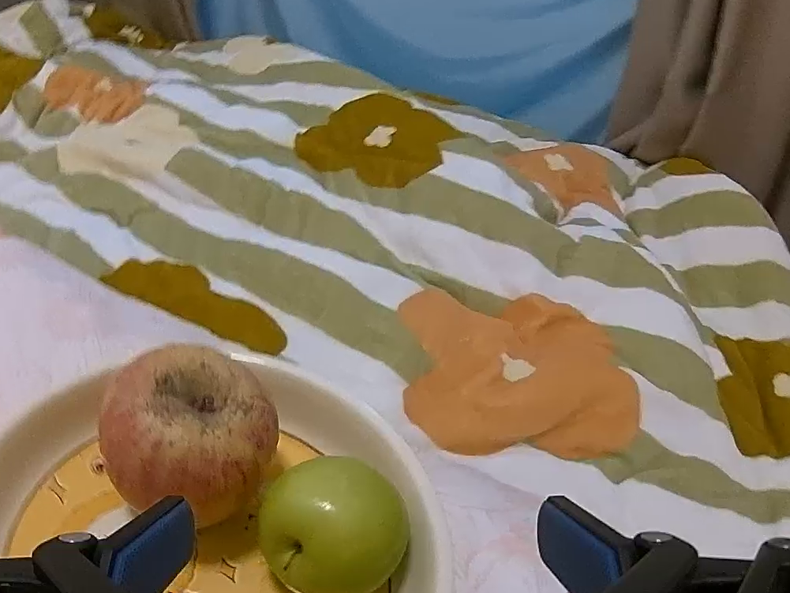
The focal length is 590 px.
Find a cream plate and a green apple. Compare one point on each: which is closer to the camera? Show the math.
Cream plate: at (39, 482), depth ≈ 23.3 cm
Green apple: at (333, 521), depth ≈ 19.4 cm
Compare the depths: 19.4 < 23.3
Closer to the camera: green apple
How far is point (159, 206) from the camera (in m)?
0.768
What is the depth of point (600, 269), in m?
0.686
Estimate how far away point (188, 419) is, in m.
0.199
